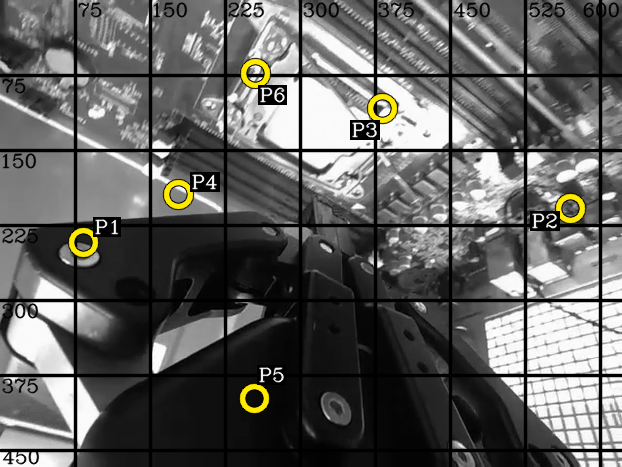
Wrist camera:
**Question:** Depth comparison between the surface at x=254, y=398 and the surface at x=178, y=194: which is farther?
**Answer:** The surface at x=178, y=194.

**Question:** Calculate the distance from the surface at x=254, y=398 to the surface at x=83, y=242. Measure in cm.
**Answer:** 4.3 cm.

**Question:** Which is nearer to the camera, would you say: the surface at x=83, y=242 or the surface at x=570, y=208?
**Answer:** The surface at x=83, y=242.

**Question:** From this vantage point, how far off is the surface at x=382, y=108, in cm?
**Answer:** 17.6 cm.

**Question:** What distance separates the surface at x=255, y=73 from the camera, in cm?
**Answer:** 17.1 cm.

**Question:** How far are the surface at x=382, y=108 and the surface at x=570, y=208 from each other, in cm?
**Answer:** 11.1 cm.

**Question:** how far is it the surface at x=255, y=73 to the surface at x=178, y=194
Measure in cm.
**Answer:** 9.9 cm.

